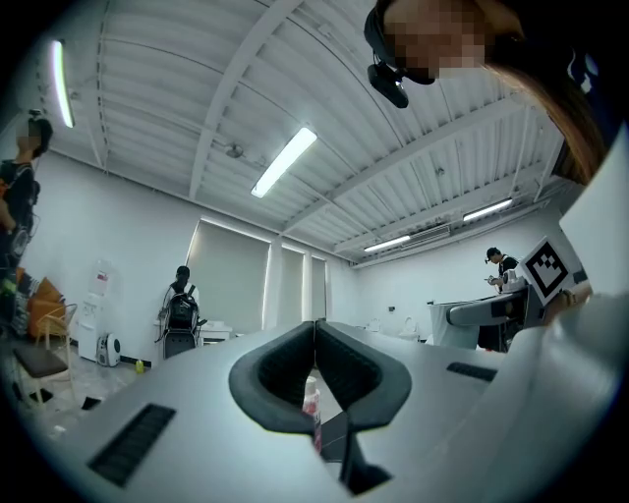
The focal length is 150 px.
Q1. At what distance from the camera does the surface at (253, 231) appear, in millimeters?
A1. 3526 millimeters

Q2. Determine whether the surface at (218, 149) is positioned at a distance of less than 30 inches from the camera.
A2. no

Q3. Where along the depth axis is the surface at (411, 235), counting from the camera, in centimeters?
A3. 391.2 centimeters

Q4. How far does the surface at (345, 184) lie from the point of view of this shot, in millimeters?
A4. 2461 millimeters

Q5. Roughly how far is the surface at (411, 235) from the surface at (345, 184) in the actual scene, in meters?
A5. 2.807 meters

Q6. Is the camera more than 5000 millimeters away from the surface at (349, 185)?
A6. no

